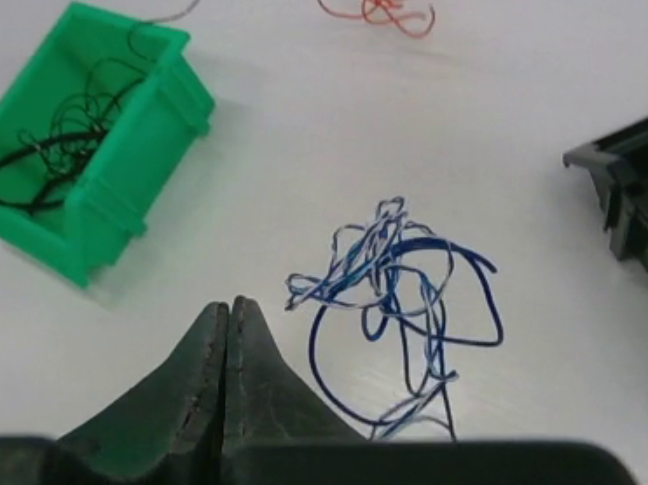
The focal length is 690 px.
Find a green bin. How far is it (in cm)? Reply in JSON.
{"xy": [91, 47], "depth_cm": 52.4}
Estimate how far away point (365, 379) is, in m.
0.40
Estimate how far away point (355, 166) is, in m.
0.46
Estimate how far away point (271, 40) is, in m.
0.54
